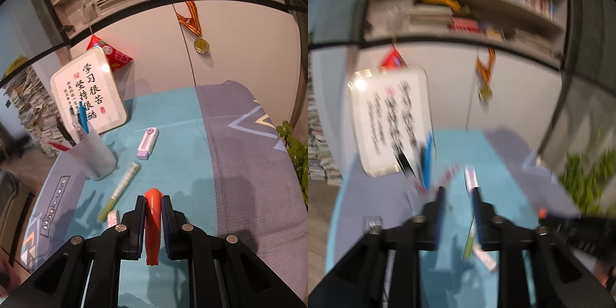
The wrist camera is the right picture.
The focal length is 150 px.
Seen from the camera, of the table near <490, 166> and the spot at pixel <426, 163> the further one is the table near <490, 166>.
Of the spot at pixel <487, 276> and the spot at pixel <544, 135>, the shallower in depth is the spot at pixel <487, 276>.
The spot at pixel <367, 257> sits 4 centimetres from the camera.
The estimated depth of the spot at pixel <469, 99> from the camera is 62 centimetres.
Of the spot at pixel <533, 156> and the spot at pixel <539, 199>, the one in front from the camera's view is the spot at pixel <539, 199>.
Measured point to point, the spot at pixel <367, 257> and the spot at pixel <426, 163> are 19 centimetres apart.
